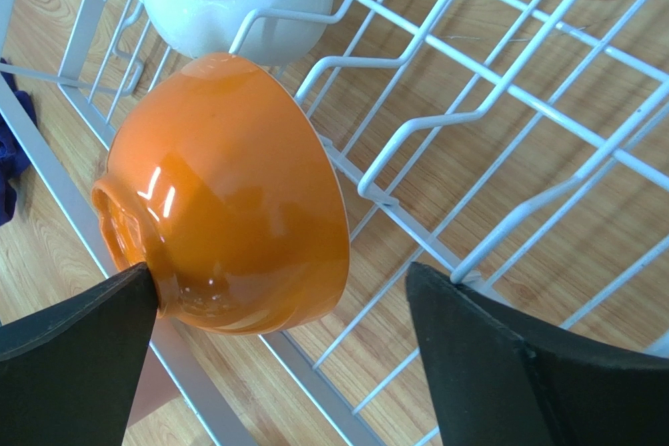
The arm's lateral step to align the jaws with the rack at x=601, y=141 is 96 millimetres right.
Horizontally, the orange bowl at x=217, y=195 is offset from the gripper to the left.
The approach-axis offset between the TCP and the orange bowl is 7 millimetres.
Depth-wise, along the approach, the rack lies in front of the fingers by 18 millimetres.
